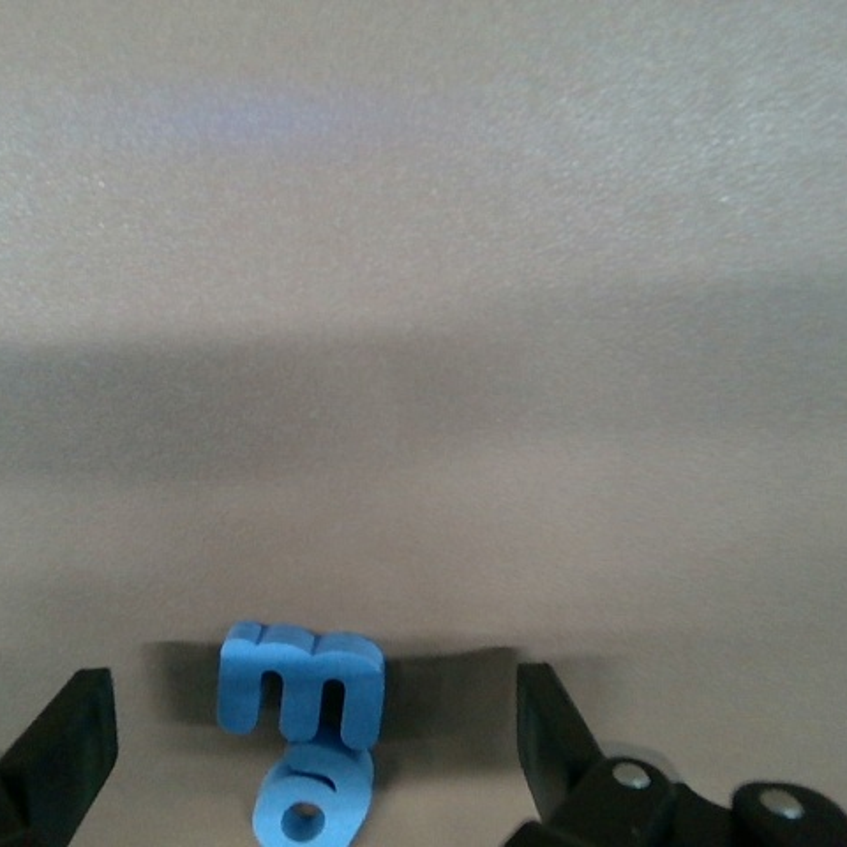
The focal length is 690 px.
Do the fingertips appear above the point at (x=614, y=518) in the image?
no

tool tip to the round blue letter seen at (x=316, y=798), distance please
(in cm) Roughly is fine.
3

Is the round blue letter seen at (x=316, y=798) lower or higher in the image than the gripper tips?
lower

